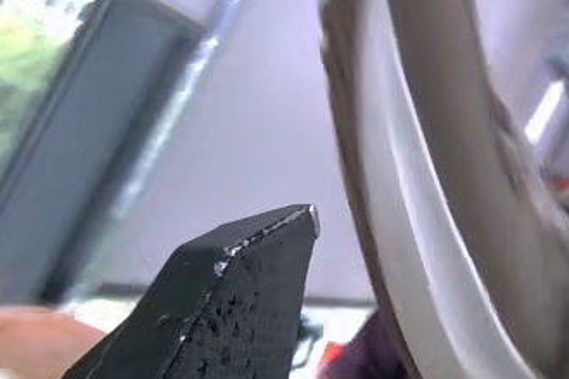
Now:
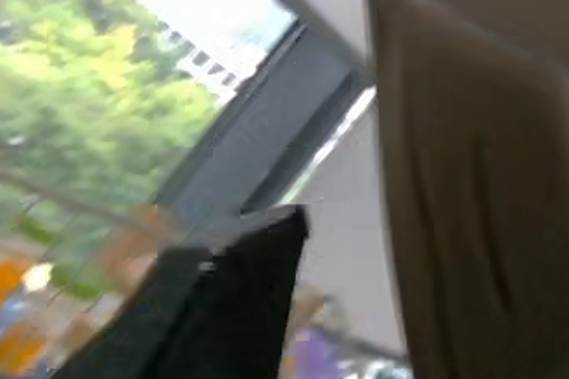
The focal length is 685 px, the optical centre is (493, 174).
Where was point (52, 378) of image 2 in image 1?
on the gripper
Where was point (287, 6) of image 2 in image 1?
out of view
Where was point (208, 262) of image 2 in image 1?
on the gripper
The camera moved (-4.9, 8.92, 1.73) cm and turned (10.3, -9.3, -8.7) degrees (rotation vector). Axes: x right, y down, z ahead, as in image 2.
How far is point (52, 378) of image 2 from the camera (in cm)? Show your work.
In image 1: it moves with the camera, so can't triangulate
Depth by eye ≈ 6.3 cm
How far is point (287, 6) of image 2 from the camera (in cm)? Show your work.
In image 1: out of view, so can't triangulate
Depth by eye ≈ 92.3 cm
